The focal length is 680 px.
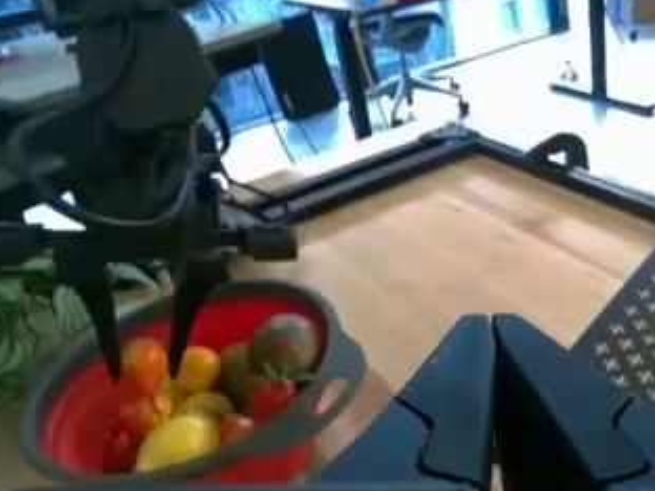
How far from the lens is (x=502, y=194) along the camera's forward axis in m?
0.763

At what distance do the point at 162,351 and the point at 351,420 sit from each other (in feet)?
0.466

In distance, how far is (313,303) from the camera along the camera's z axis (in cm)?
49.2

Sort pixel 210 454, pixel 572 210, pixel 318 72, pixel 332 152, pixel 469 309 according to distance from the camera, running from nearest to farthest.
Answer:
pixel 210 454
pixel 469 309
pixel 572 210
pixel 332 152
pixel 318 72

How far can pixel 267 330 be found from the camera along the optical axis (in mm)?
462

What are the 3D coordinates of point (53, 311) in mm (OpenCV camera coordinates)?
(-208, 50, 568)

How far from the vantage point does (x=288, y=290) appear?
51.8 cm

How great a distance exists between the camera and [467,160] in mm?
872

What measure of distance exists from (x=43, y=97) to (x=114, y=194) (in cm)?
70.1

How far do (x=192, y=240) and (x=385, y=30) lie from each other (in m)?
3.260

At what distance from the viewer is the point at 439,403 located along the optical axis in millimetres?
73

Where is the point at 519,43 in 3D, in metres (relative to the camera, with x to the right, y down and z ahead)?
(1.230, -1.299, 4.186)

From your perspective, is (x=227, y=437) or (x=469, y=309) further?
(x=469, y=309)

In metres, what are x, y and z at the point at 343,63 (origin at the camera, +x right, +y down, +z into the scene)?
(0.076, -0.784, 2.934)

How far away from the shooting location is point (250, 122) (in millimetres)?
3807

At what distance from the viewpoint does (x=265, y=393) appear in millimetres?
411

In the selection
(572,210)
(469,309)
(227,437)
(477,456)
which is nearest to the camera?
(477,456)

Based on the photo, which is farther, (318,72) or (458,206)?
(318,72)

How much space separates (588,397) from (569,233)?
24.42 inches

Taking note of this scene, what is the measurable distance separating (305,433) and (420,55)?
12.644 feet

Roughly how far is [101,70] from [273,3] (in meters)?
3.616

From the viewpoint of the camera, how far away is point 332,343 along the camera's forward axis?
0.440 meters

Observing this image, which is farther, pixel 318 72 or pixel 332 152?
pixel 318 72
